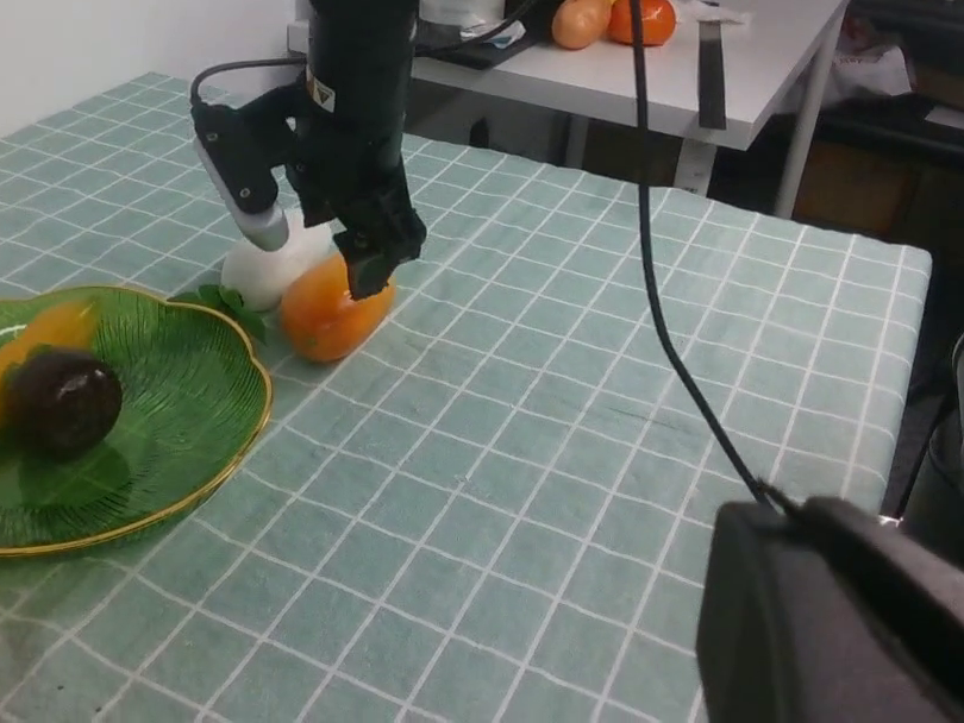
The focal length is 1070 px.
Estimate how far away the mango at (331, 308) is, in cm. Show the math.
True size: about 6.1 cm
Opposite edges: (296, 280), (367, 338)
Apparent size = sqrt((367 - 296)^2 + (338 - 280)^2) = 92 px
Depth = focal length * true size / apparent size = 1070 * 6.1 / 92 = 70.9 cm
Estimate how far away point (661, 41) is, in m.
1.339
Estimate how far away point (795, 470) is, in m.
0.654
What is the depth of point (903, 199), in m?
2.241
